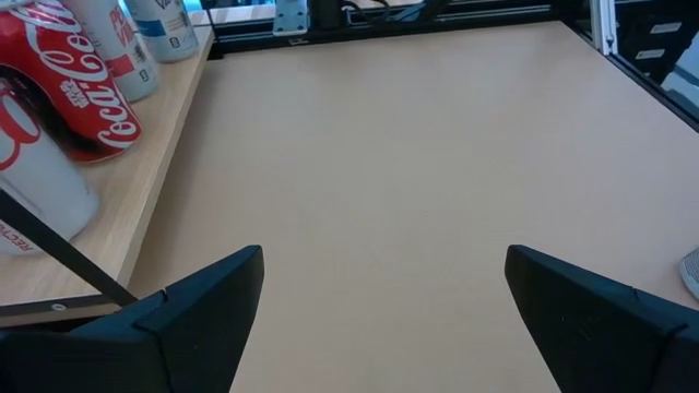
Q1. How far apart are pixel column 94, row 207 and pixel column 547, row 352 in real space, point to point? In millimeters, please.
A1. Estimated: 288 mm.

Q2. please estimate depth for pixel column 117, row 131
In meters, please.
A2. Estimated at 0.285 m.

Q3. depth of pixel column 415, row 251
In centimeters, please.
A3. Close to 27.9 cm.

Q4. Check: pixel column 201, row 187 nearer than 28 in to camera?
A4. yes

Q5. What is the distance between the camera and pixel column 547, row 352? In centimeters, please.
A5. The depth is 8.8 cm.

